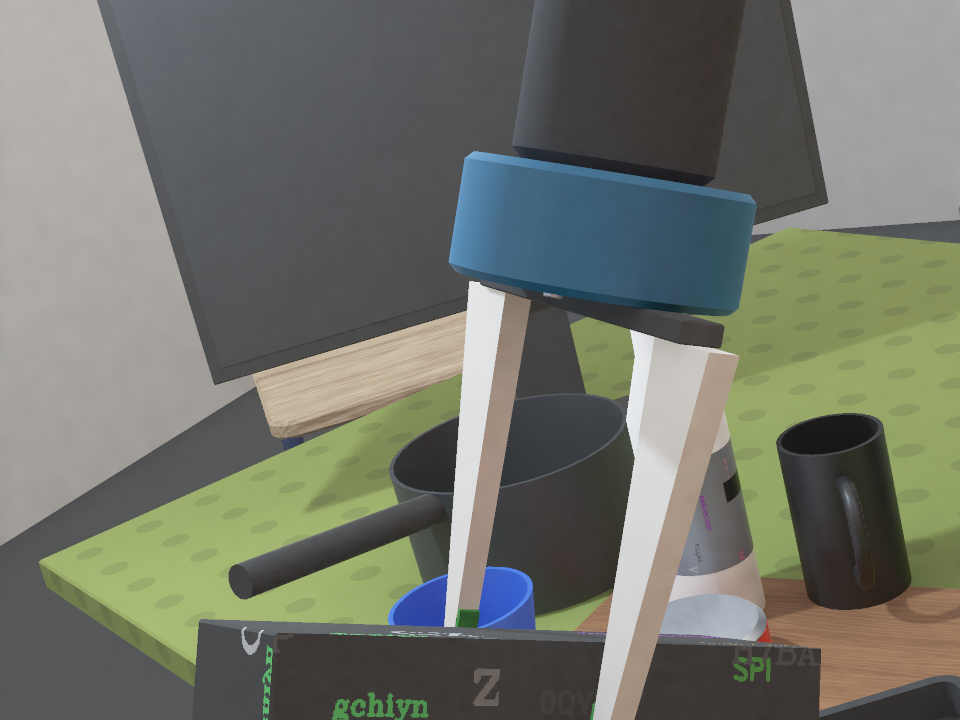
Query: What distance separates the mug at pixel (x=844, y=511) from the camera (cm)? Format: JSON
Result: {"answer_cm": 107.3}
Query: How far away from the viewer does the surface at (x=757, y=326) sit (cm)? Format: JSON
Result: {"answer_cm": 165.4}
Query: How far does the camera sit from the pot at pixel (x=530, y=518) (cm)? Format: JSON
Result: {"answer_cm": 116.9}
